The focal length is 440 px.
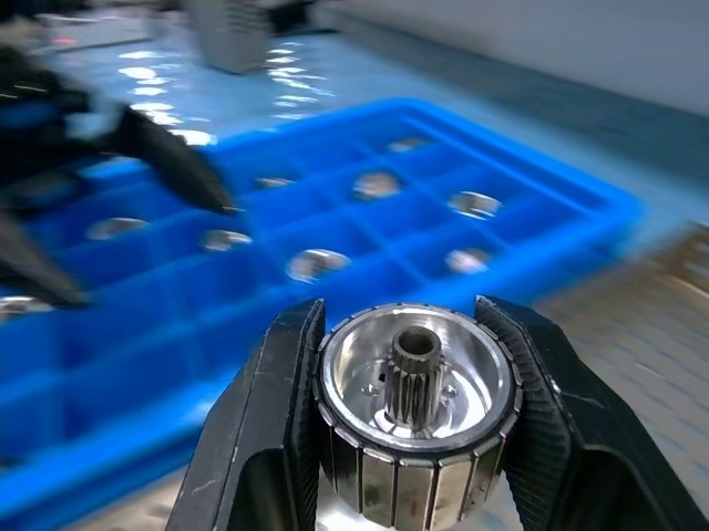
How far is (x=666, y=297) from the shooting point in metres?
0.226

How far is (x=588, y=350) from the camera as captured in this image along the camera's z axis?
20.4 cm

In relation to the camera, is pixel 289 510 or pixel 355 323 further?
pixel 355 323

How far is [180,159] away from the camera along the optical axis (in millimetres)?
180

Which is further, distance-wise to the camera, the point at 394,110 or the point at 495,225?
the point at 394,110

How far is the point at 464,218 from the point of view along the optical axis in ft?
0.801

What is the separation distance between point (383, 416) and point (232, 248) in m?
0.173

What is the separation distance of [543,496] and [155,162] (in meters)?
0.185

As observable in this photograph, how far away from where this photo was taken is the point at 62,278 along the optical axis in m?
0.132

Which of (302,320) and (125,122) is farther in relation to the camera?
(125,122)

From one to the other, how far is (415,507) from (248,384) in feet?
0.108

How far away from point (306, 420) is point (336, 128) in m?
0.281

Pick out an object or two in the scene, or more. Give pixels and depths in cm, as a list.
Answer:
- metal roller [415, 398]: 7.0 cm

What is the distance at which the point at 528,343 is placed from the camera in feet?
0.242

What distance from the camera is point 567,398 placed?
0.206ft

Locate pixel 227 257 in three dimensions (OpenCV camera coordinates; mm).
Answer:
(-63, -5, 225)

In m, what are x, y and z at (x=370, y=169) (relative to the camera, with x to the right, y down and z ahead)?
(0.015, -0.068, 0.304)

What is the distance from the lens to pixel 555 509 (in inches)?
2.46
